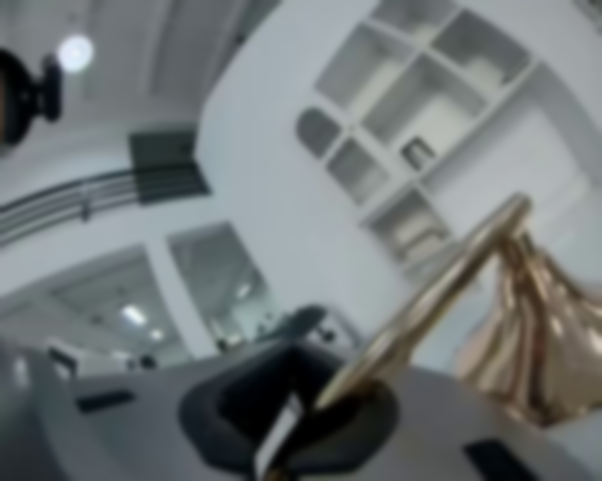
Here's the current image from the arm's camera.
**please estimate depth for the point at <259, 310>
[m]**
5.20 meters

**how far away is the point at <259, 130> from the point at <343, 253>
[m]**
1.26 meters

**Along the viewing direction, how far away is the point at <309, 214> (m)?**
1.31 meters

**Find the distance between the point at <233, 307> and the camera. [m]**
5.26 meters

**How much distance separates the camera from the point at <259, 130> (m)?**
1.43 meters

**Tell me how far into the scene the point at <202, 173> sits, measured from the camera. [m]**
2.40 meters

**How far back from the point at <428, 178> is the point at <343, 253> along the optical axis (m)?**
0.48 meters

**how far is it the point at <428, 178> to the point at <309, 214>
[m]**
0.79 meters

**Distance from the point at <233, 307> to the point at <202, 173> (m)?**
4.29 meters

